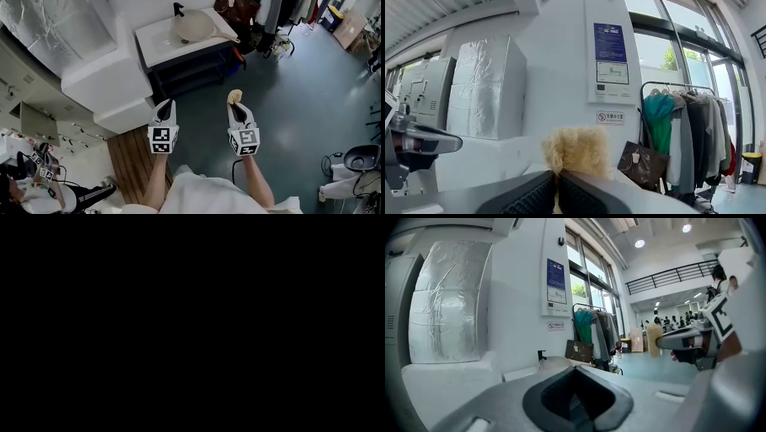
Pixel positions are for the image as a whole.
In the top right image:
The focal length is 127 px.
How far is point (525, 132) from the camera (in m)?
1.063
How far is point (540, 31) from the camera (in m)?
1.203
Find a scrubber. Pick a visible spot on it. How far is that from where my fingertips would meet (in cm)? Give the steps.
Where the fingertips would meet: at (552, 169), depth ≈ 10.7 cm
Scrubber: at (577, 152), depth ≈ 11.8 cm
Ahead = object depth − fingertip depth = 11.8 − 10.7 = 1.1 cm
Right of the fingertips ≈ 2.4 cm
Down from the fingertips ≈ -1.2 cm
Distance = √(ahead² + right² + down²) = √(1.1² + 2.4² + (-1.2)²) = 2.9 cm
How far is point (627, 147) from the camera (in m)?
0.970
